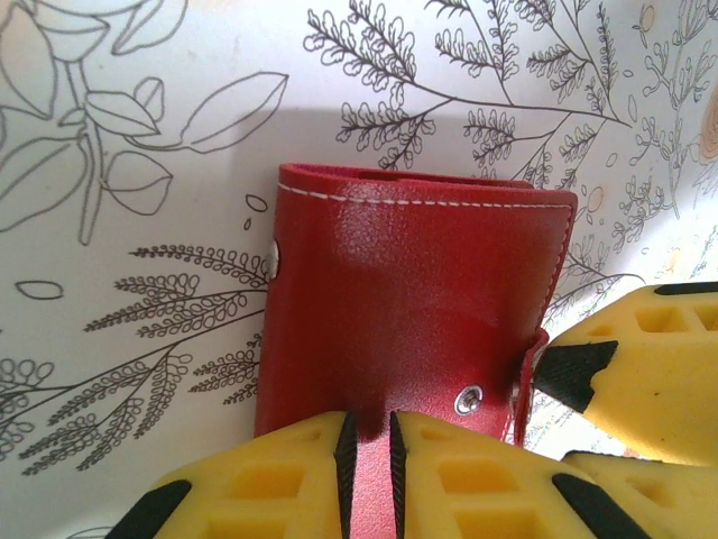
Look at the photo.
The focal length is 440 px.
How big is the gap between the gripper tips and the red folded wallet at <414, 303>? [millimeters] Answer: Around 32 millimetres.
